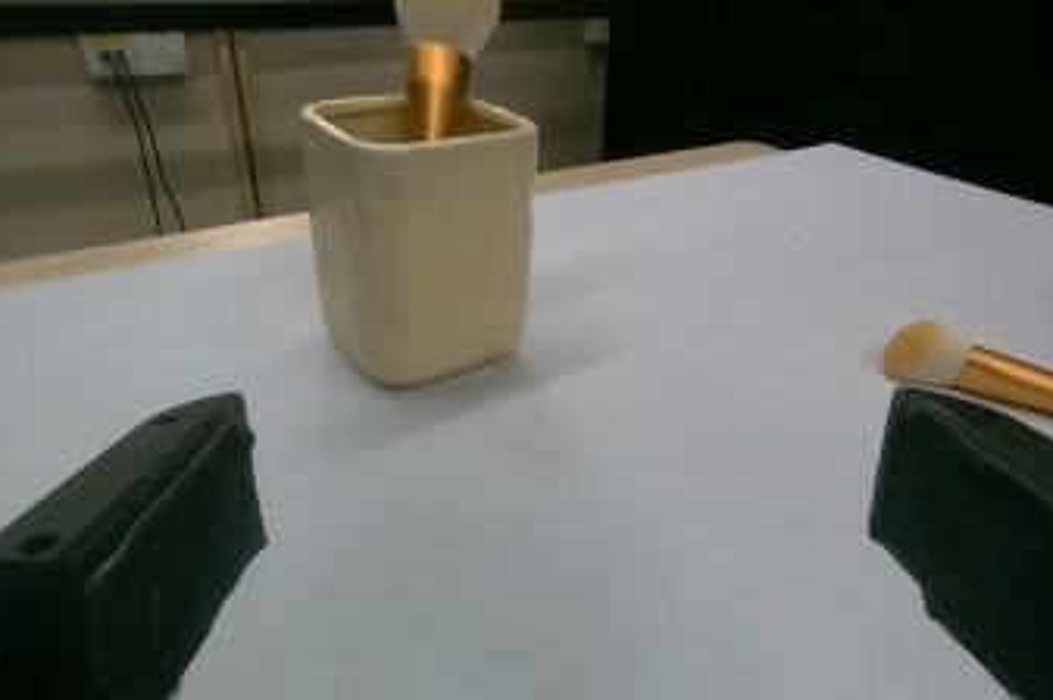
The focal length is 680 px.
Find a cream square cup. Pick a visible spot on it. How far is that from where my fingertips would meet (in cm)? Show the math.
Where the fingertips would meet: at (555, 420), depth: about 11.4 cm
Cream square cup: at (420, 207), depth: about 25.4 cm
Ahead = object depth - fingertip depth = 25.4 - 11.4 = 14.0 cm
Right of the fingertips: about -3.9 cm
Down from the fingertips: about -7.0 cm
Distance = sqrt(ahead^2 + right^2 + down^2) = sqrt(14.0^2 + (-3.9)^2 + (-7.0)^2) = 16.1 cm
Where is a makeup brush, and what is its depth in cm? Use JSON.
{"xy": [932, 357], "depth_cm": 31.2}
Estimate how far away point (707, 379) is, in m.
0.322
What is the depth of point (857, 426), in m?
0.295
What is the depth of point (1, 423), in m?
0.275
